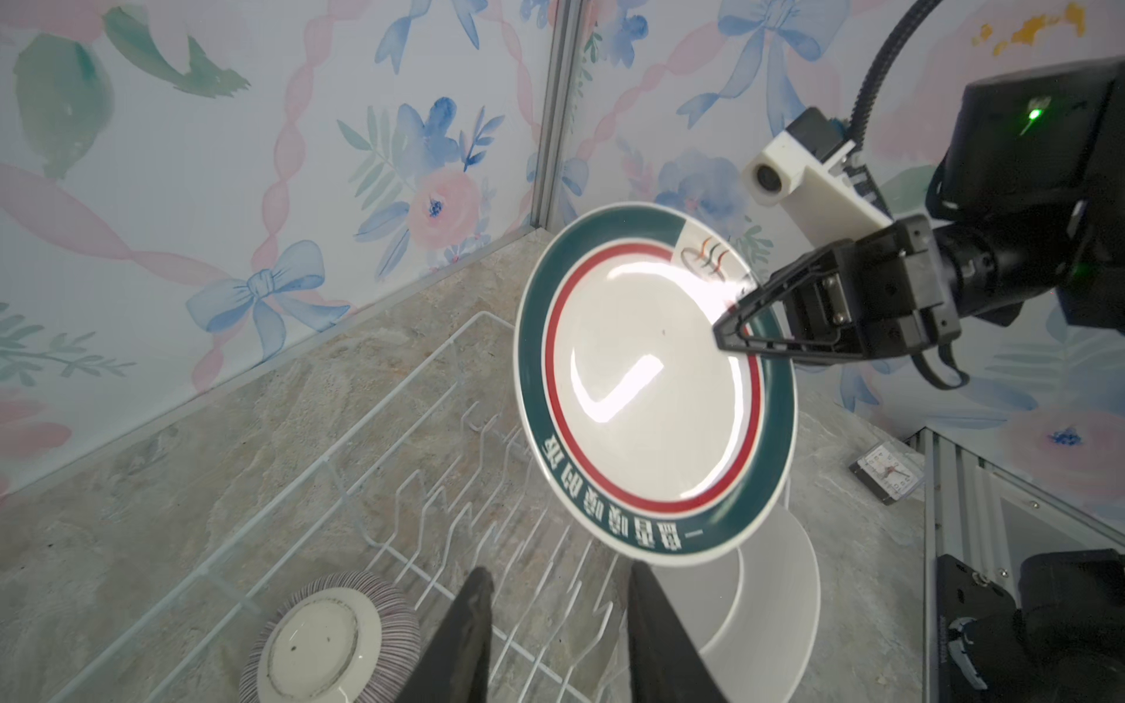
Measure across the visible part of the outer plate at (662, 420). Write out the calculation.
Actual span: about 17.5 cm
Edge pixels: (578, 220), (726, 550)
Span in pixels = sqrt((726 - 578)^2 + (550 - 220)^2) = 362 px
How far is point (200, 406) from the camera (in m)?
0.42
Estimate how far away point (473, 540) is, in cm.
37.6
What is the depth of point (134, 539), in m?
0.33
